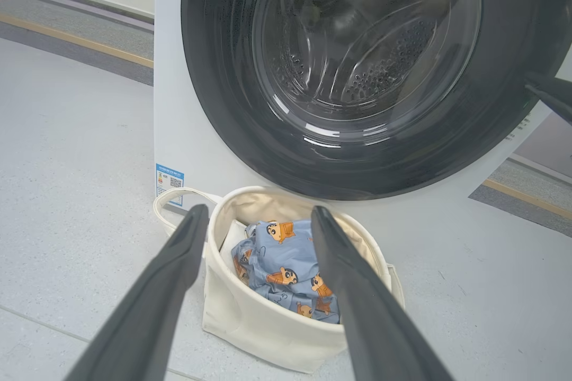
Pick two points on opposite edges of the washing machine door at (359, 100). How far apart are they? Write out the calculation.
Physical size ≈ 46.7 cm
Endpoints: (199, 100), (536, 100)
Size in the image = 536 - 199 = 337 px
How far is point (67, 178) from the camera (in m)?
0.683
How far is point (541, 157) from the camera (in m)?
1.315
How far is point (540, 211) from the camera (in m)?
1.142
